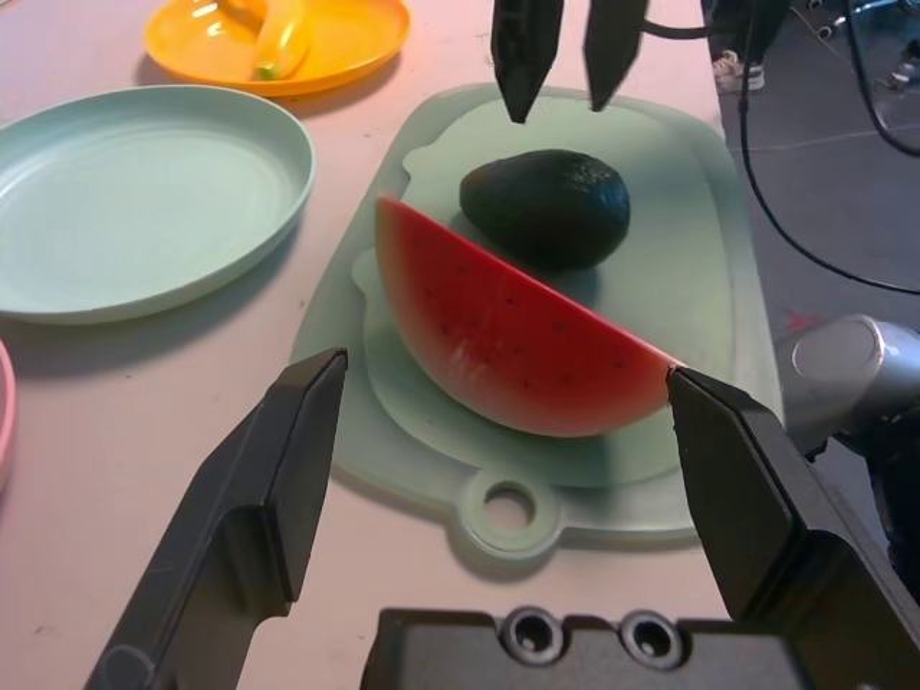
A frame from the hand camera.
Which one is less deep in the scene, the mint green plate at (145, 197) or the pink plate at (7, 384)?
pink plate
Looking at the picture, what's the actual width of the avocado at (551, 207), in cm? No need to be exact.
5
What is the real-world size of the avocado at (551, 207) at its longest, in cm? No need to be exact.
8
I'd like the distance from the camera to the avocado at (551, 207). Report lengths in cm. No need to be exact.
25
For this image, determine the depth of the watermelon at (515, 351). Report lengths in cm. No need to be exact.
20
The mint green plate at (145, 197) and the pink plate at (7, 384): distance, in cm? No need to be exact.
15
